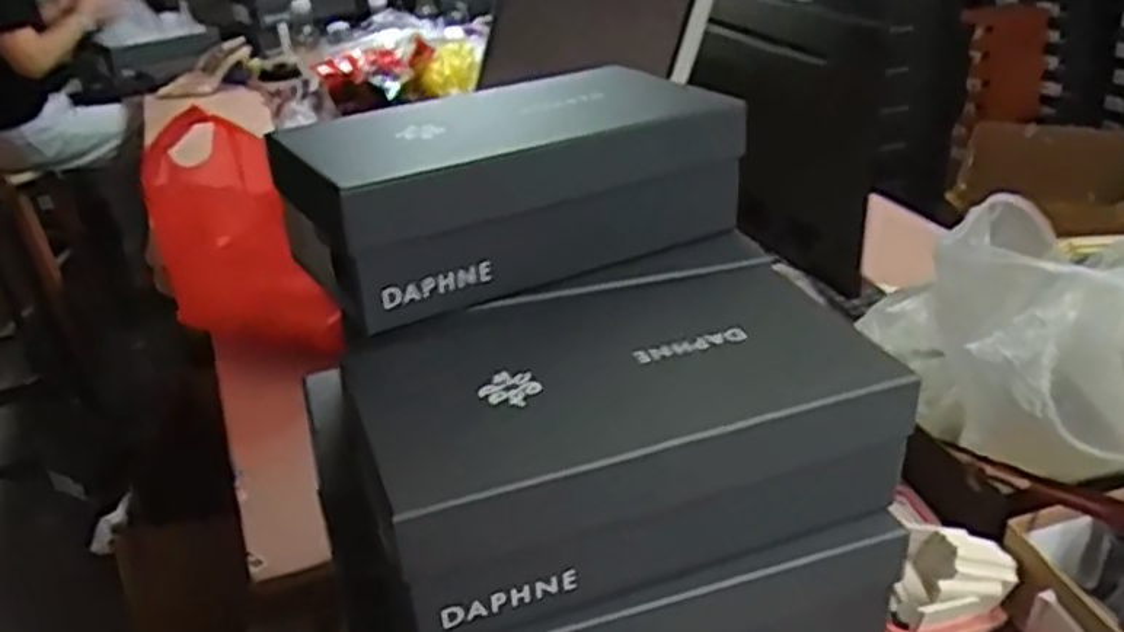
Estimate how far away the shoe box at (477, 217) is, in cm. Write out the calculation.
Endpoints: (287, 205), (744, 109)
Physical size ≈ 34.0 cm
Size in pixels = √((744 − 287)² + (205 − 109)²) = 467 px
Focal length ≈ 940 px
Depth = focal length × physical size ÷ size in pixels = 940 × 34.0 ÷ 467 = 68.4 cm
